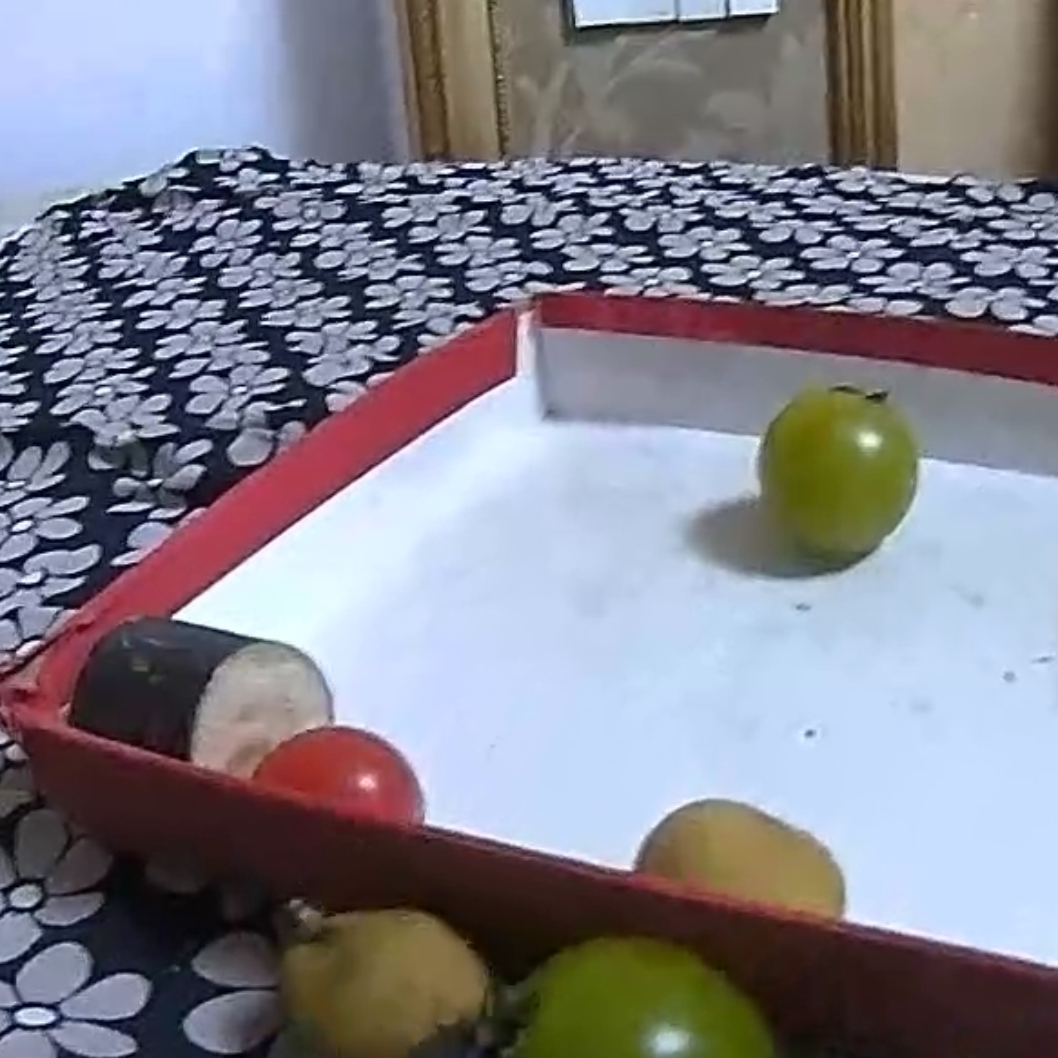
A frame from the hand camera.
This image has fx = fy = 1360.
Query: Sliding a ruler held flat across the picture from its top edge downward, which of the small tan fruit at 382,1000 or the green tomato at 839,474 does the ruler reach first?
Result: the green tomato
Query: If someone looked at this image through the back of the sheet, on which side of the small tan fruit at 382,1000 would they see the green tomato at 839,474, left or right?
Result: left
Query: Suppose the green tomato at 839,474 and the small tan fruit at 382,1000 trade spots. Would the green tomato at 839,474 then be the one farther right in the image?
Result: no
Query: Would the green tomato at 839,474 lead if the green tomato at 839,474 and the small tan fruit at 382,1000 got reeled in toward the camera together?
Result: no
